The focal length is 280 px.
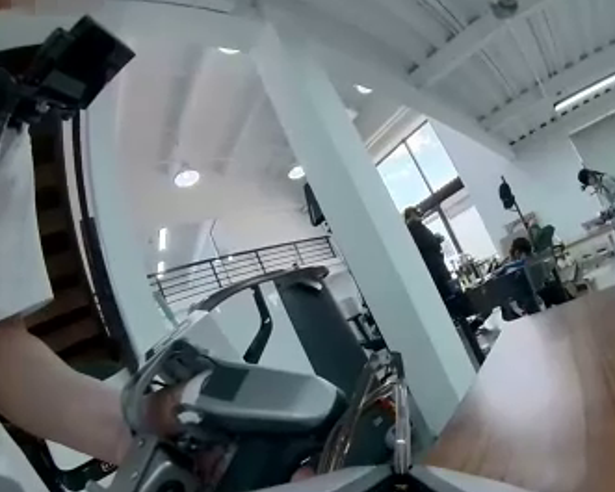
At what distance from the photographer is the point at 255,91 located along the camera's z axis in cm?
506.0

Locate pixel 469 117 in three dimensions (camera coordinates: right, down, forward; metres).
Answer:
(2.001, -1.856, 3.402)

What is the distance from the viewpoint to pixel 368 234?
1.14m

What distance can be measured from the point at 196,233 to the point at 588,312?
7955 mm

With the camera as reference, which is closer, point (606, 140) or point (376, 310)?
point (376, 310)

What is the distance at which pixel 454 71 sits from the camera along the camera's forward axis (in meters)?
2.66

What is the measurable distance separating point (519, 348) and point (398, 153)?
7.01 m

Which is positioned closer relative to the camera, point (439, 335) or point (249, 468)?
point (249, 468)

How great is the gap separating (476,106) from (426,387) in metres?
3.82

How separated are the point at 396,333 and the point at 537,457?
37.00 inches

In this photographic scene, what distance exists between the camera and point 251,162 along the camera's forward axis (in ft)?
23.19

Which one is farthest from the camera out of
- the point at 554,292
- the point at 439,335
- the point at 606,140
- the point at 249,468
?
the point at 606,140

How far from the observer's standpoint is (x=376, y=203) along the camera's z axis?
1.18m

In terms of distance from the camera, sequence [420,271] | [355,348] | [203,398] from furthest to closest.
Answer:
[355,348]
[420,271]
[203,398]

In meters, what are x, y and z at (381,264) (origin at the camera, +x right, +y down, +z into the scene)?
(0.291, 0.067, 1.109)

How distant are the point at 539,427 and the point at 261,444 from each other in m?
0.34

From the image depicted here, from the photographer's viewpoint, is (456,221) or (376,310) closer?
(376,310)

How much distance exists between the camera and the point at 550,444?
18.0cm

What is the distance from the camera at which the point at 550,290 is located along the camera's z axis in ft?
5.37

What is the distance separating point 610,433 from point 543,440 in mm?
82

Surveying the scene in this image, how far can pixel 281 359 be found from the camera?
114.4 centimetres

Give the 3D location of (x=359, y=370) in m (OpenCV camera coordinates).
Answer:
(0.225, 0.579, 1.225)

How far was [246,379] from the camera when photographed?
5.42 inches
